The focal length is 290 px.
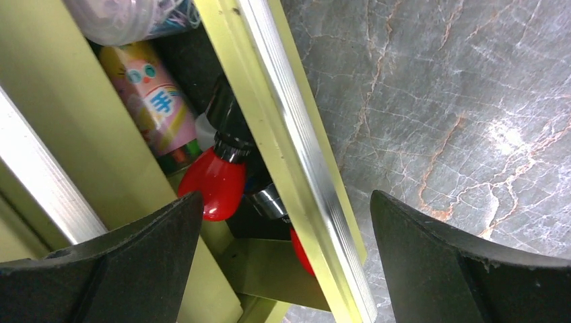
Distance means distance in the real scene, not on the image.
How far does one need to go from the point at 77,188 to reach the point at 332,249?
11.0 cm

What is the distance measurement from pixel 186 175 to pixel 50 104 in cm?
6.7

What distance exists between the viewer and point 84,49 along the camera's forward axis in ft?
0.428

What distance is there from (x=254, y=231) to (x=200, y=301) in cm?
9.0

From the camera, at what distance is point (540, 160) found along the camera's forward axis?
14.2cm

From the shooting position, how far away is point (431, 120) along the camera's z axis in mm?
157

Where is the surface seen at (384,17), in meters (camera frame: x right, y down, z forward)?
(0.047, -0.072, 0.143)

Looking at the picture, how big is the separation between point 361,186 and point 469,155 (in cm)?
6.9

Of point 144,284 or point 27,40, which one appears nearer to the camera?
point 144,284

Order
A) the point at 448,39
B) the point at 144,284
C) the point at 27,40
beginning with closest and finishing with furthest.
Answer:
the point at 144,284 < the point at 27,40 < the point at 448,39

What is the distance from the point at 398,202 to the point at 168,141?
0.136m

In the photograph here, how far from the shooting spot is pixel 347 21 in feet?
0.499

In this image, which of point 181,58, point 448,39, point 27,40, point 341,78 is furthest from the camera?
point 181,58

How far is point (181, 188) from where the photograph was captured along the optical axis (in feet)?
0.526

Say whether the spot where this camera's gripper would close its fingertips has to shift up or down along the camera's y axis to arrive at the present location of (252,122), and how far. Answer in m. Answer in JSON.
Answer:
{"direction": "up", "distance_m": 0.035}

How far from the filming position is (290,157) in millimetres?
120

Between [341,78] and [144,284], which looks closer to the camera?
[144,284]

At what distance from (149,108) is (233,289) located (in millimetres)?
138

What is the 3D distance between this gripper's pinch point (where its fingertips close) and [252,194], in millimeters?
28

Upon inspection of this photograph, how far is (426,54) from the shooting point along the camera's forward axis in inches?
5.61

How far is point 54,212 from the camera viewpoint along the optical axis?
0.104 metres

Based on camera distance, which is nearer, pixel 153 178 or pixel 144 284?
pixel 144 284

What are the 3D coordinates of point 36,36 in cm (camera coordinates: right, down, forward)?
(-10.2, -5.1, 11.6)

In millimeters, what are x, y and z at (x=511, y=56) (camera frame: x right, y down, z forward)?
(98, -47, 127)

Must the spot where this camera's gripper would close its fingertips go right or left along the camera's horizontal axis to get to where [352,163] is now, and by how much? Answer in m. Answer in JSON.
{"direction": "right", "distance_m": 0.044}

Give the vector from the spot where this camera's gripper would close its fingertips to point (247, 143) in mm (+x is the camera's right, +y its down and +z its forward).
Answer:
(-20, -28, 2)

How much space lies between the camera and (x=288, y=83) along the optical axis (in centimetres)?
11.5
